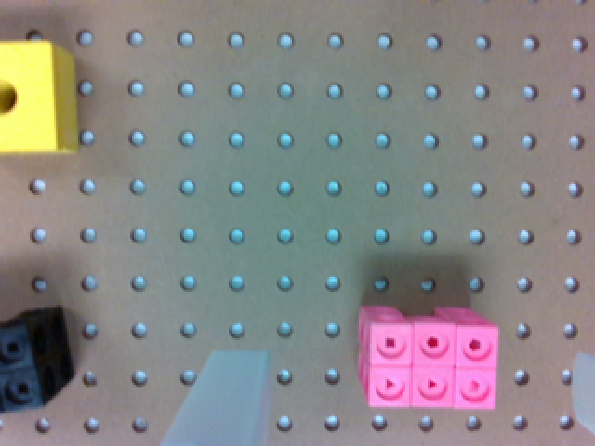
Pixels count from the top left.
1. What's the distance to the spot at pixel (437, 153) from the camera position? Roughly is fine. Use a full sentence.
The camera depth at the spot at pixel (437, 153) is 12 inches.
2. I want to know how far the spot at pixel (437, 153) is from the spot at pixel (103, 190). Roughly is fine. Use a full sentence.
A string stretched from the spot at pixel (437, 153) to the spot at pixel (103, 190) would measure 7 inches.
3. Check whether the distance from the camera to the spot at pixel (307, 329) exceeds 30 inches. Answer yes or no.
No.
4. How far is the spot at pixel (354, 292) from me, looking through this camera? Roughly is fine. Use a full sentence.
The range from the camera to the spot at pixel (354, 292) is 12 inches.
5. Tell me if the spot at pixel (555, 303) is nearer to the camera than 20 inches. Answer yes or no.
Yes.
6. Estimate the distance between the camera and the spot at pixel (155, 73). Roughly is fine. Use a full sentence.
Looking through the camera, the spot at pixel (155, 73) is about 12 inches away.
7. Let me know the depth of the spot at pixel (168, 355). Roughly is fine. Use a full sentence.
Measured from the camera, the spot at pixel (168, 355) is 12 inches away.
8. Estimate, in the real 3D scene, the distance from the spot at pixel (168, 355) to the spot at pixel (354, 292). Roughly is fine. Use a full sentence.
A straight line from the spot at pixel (168, 355) to the spot at pixel (354, 292) would be 4 inches long.
